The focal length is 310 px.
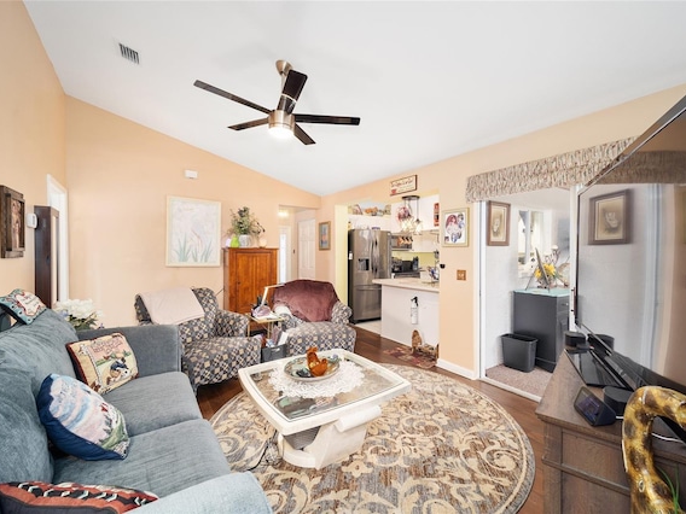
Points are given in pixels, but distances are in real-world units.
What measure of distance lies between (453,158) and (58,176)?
4162mm

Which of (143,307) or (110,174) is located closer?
(143,307)

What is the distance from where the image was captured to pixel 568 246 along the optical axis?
3.72 m

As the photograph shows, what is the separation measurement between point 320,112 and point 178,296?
2.26 metres

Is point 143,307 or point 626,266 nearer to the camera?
point 626,266

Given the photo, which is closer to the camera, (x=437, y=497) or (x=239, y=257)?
(x=437, y=497)

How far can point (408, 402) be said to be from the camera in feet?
8.27

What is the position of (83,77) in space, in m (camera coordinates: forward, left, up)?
(3.18, 2.61, 1.81)

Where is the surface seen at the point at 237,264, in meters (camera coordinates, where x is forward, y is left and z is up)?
(4.55, 1.54, -0.12)

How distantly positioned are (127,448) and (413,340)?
123 inches

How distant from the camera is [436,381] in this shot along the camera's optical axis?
295 cm

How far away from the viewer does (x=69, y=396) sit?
1.16 m

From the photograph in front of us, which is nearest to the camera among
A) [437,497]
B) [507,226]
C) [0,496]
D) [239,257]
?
[0,496]

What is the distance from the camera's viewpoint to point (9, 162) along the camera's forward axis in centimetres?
193

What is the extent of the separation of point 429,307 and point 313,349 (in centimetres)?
232

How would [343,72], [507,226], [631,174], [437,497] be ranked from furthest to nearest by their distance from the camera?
[507,226] → [343,72] → [437,497] → [631,174]

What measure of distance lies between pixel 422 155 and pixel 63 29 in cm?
326

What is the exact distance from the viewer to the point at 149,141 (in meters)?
4.17

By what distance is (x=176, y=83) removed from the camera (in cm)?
290

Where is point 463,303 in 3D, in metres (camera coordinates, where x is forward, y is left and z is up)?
(3.19, -1.28, -0.49)

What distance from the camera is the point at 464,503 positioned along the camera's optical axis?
59.3 inches

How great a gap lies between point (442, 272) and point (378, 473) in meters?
2.21

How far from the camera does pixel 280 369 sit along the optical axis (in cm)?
210
